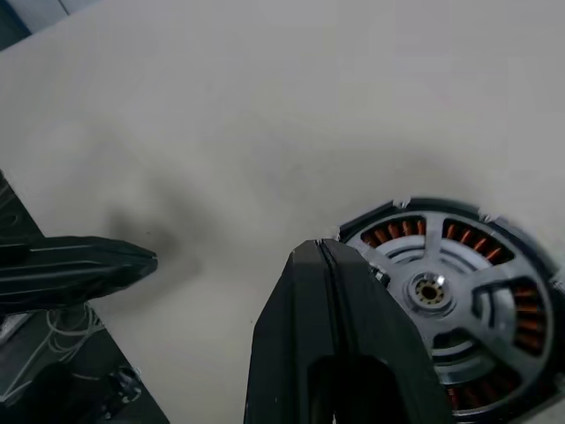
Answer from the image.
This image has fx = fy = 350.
[request] How far is the rotor at 430,289 from me, looking through this camera? In cm, please. Number only.
[reply] 11.5
[request] Estimate how far from the lens the spot at 470,237 is. In cm, please. Number only.
[reply] 12.3
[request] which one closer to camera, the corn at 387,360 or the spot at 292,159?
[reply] not found
